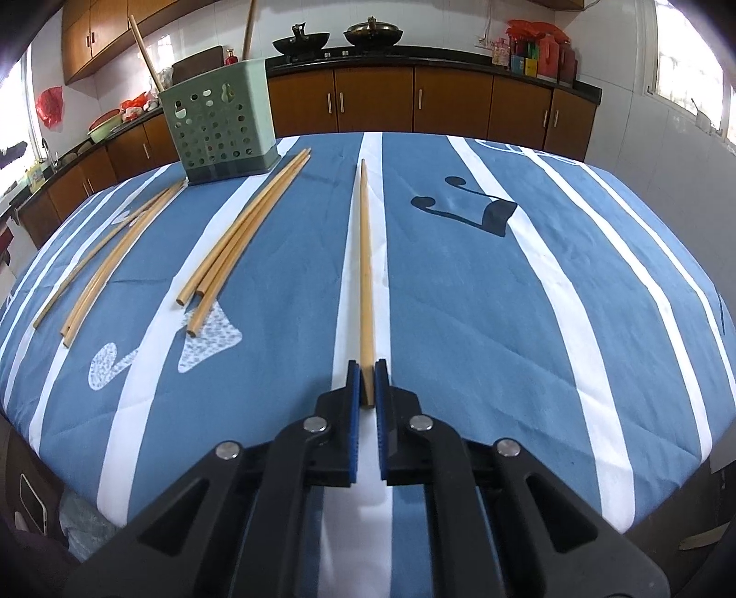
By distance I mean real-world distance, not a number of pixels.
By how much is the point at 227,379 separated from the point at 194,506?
89mm

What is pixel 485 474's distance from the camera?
5.8cm

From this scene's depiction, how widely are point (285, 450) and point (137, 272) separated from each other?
0.231 m

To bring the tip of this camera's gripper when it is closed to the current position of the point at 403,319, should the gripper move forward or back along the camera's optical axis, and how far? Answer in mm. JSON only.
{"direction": "forward", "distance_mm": 20}

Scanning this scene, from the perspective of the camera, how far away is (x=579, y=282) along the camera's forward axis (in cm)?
16.4

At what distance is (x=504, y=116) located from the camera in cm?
113.5

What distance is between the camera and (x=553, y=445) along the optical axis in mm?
97

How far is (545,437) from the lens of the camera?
0.331ft

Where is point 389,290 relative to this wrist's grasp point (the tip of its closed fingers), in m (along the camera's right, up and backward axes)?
(0.012, 0.042, -0.035)

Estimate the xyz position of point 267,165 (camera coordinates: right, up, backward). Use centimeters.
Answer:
(-11.8, 15.9, -29.5)

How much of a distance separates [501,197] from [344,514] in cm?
28.2

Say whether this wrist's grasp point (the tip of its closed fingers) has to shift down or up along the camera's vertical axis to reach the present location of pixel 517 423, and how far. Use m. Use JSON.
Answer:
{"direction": "down", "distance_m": 0.021}

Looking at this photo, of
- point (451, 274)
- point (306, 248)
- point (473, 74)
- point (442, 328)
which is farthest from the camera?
point (473, 74)

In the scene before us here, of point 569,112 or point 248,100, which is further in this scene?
point 569,112

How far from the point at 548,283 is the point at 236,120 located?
33.8 cm

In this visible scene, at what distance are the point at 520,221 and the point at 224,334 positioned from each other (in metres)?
0.243

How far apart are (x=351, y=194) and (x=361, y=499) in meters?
0.233

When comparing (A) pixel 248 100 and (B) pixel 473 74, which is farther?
(B) pixel 473 74

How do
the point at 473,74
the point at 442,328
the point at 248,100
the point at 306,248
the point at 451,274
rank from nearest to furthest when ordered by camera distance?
the point at 442,328
the point at 451,274
the point at 306,248
the point at 248,100
the point at 473,74

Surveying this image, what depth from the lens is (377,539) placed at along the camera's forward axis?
0.079m

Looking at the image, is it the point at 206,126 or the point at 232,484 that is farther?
the point at 206,126

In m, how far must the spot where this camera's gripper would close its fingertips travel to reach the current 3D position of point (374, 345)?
0.017

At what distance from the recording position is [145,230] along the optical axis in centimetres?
23.7

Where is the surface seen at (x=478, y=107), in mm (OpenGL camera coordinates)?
(571, 983, -1115)

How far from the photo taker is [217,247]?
0.191 m

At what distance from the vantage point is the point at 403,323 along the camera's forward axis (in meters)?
0.148

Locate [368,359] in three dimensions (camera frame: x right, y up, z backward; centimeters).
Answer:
(0.1, -2.8, -13.0)
